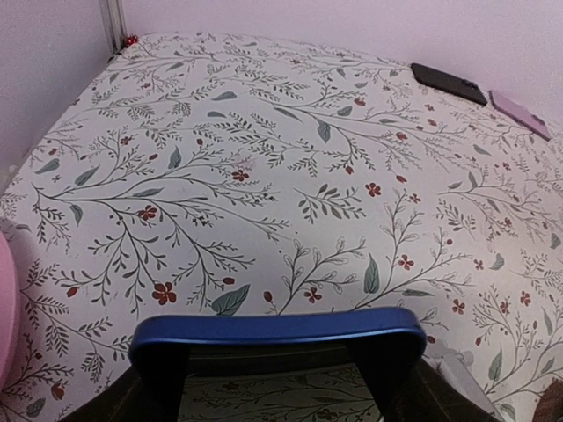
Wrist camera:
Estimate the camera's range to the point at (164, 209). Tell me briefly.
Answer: The camera is 24.6cm from the point at (164, 209).
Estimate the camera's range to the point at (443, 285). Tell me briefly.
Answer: The camera is 22.4cm from the point at (443, 285).
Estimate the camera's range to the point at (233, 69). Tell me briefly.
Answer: The camera is 39.2cm from the point at (233, 69).
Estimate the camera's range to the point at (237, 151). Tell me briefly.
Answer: The camera is 29.4cm from the point at (237, 151).
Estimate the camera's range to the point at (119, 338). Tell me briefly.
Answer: The camera is 17.8cm from the point at (119, 338).
